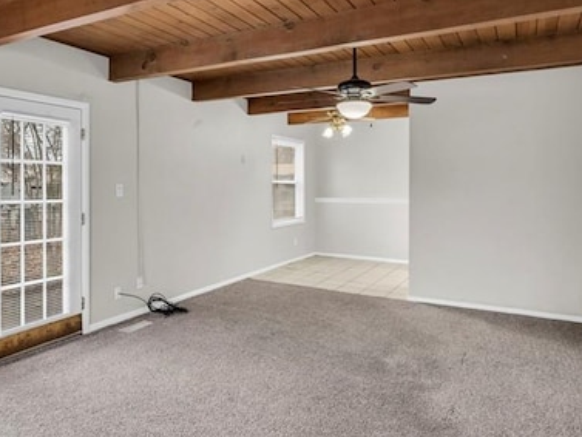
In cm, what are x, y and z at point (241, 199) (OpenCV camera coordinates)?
(-70, -26, 646)

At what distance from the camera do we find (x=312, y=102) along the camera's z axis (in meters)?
5.90

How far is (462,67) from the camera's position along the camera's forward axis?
4.33m

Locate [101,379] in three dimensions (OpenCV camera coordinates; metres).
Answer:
(-1.33, 1.11, 3.25)

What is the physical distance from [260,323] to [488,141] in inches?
118

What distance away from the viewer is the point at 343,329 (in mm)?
4518

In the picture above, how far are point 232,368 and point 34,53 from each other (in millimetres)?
2936

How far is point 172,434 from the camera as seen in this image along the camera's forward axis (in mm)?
2572

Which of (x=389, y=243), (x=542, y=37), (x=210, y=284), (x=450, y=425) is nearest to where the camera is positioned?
(x=450, y=425)

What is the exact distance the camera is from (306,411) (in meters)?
2.89

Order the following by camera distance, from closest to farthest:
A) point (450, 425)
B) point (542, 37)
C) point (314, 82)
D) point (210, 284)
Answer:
point (450, 425), point (542, 37), point (314, 82), point (210, 284)

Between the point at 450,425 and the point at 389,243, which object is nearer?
the point at 450,425

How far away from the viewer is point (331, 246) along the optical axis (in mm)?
8739

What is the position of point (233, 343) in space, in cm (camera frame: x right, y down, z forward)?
(-50, 105, 405)

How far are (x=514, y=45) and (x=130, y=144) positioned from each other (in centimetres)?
362

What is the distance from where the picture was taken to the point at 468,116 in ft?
16.8

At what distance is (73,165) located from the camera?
3.98 m

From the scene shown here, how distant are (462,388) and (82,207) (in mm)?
3327

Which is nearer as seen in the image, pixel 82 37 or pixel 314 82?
pixel 82 37

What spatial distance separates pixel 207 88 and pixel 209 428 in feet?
12.6

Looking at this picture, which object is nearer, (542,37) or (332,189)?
(542,37)

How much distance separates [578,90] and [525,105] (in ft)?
1.47

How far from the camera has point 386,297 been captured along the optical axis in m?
5.78
